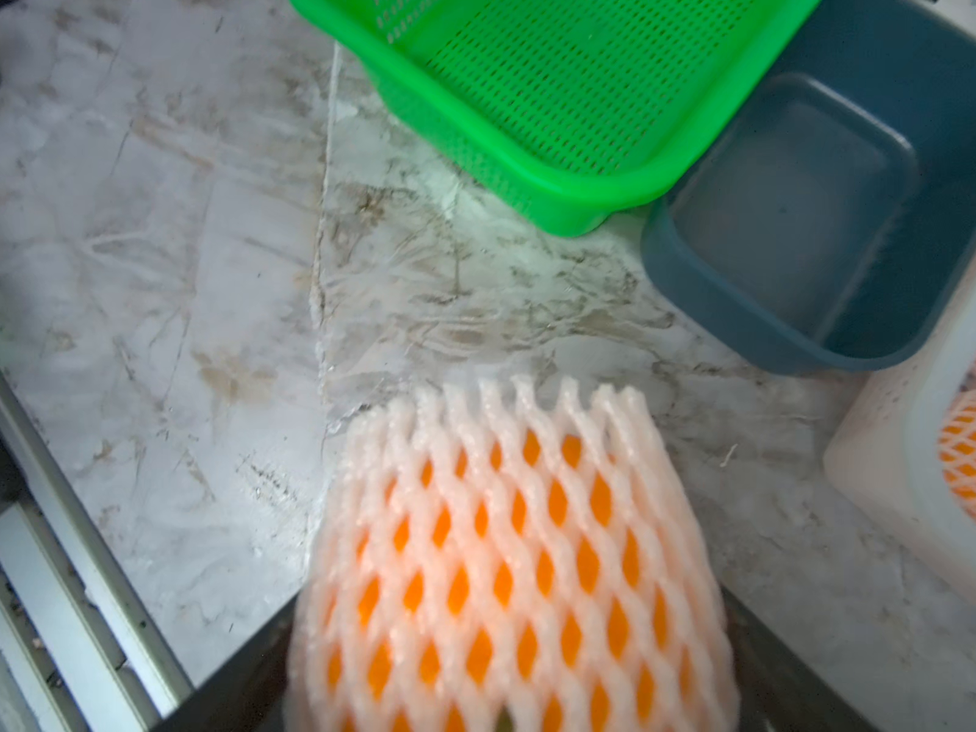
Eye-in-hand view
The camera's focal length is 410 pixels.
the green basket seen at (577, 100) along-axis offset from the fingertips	304 millimeters
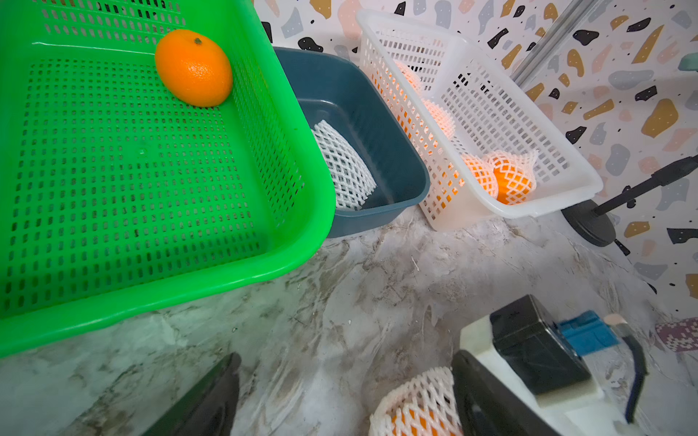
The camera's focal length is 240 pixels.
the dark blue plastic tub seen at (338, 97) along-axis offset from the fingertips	351 millimeters
